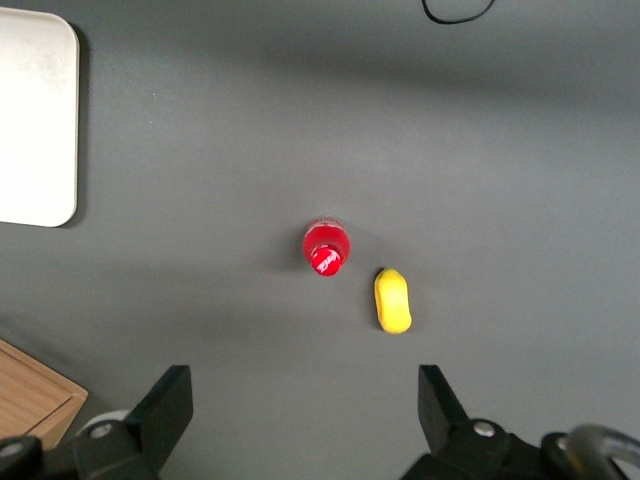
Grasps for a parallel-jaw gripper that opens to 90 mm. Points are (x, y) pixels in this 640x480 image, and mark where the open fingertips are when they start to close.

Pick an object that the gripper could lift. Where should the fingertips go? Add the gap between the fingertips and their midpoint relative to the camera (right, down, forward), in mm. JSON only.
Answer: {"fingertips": [[298, 232], [357, 269]], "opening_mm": 69, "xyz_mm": [4, 10, 378]}

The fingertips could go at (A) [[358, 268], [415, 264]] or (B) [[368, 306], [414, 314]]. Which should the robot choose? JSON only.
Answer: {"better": "B", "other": "slips"}

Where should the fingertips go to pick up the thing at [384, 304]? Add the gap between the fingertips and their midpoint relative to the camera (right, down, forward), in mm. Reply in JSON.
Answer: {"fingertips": [[368, 301], [412, 296]], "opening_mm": 60, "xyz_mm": [89, 79, 524]}

